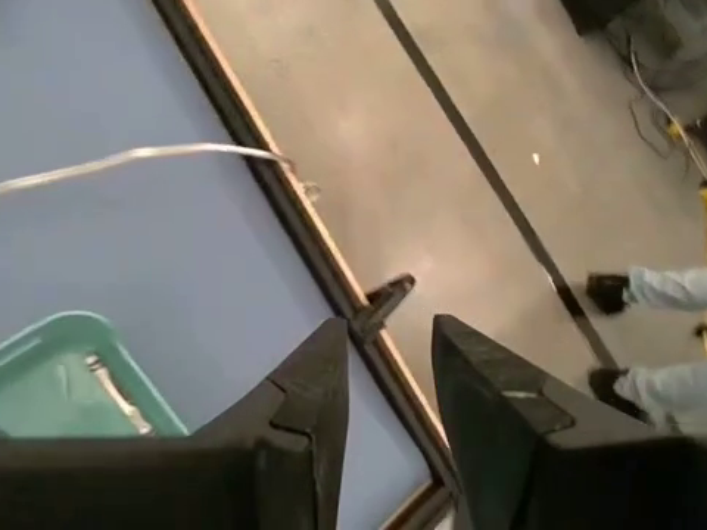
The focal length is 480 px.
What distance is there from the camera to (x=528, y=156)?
1.89m

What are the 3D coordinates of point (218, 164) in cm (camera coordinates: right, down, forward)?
(-11.6, -8.7, 41.4)

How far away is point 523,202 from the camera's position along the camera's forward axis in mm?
1809

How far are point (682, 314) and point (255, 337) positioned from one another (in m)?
2.20

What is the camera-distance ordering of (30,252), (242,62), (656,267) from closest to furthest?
(30,252)
(242,62)
(656,267)

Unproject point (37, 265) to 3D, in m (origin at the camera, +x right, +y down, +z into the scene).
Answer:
(-0.222, 0.001, 0.332)

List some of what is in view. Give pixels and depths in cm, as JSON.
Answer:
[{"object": "teal tray", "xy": [31, 390], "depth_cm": 30.9}]

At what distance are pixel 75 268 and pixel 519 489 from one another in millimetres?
355

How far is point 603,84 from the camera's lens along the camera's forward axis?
2282 millimetres

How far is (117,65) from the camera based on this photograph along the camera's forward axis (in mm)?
398

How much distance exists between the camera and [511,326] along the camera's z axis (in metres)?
1.61

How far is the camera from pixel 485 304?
1.58 meters

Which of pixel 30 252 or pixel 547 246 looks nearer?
pixel 30 252

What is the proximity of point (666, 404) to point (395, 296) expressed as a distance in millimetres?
1529

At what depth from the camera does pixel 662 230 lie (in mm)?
2151

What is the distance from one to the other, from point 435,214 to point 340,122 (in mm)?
421

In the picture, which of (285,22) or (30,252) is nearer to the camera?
(30,252)

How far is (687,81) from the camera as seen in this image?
2.56m
